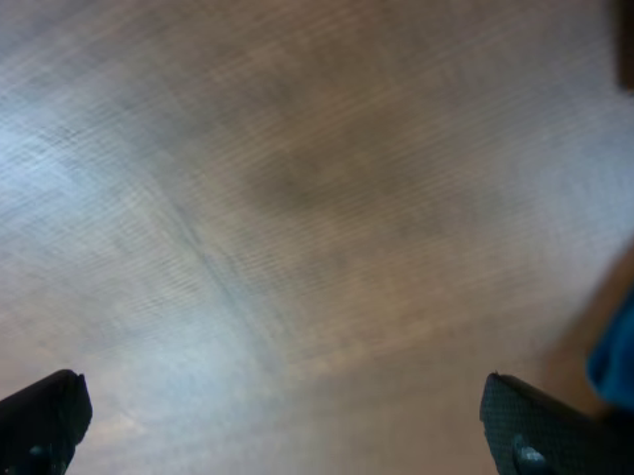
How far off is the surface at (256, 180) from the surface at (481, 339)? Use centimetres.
approximately 10.3 cm
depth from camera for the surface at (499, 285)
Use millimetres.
approximately 152 mm
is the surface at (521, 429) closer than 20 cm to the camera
yep
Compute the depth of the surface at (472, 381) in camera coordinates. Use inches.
approximately 6.9 in
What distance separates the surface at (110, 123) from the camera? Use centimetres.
approximately 12.1 cm
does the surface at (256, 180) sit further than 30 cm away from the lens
nope
